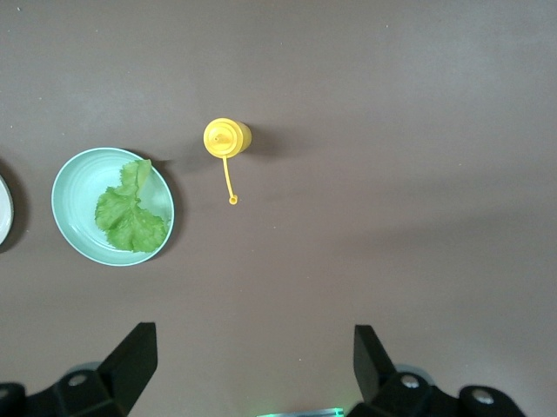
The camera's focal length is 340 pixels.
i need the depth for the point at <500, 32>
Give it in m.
Depth: 0.502 m.
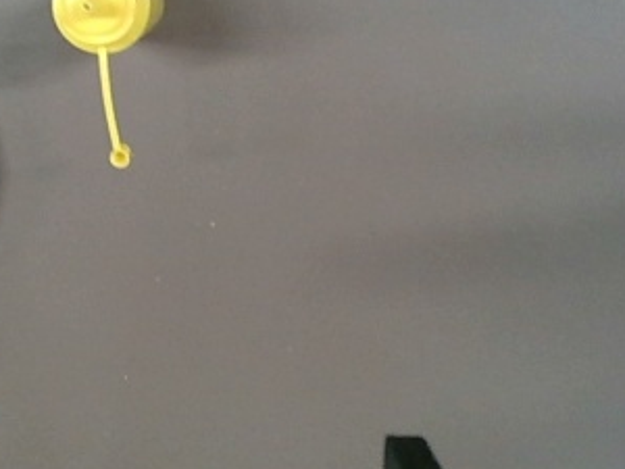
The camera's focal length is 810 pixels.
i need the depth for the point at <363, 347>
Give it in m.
Depth: 0.600 m.
